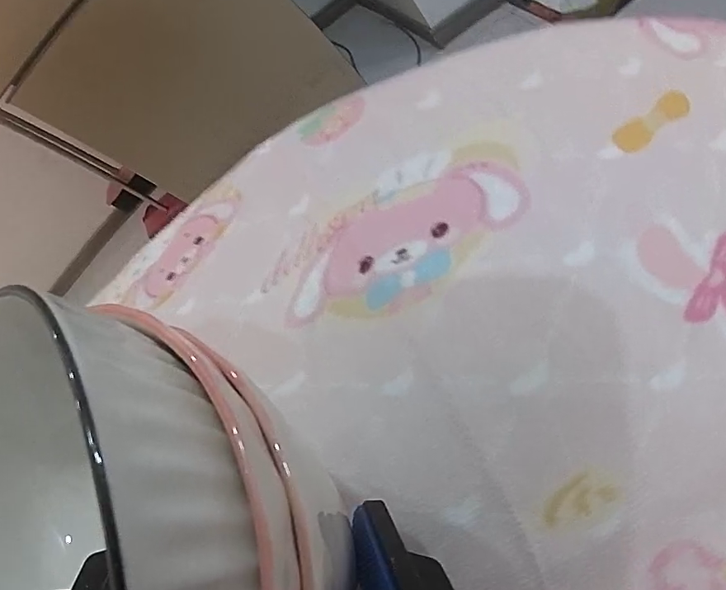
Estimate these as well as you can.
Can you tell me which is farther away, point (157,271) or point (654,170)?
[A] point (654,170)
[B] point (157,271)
B
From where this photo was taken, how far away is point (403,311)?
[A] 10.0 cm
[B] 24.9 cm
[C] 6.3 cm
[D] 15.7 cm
D
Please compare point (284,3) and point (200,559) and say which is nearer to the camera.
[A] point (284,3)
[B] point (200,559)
B
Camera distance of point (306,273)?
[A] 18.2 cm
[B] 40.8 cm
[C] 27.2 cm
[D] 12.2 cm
A
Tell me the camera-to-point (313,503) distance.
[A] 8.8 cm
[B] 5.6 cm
A
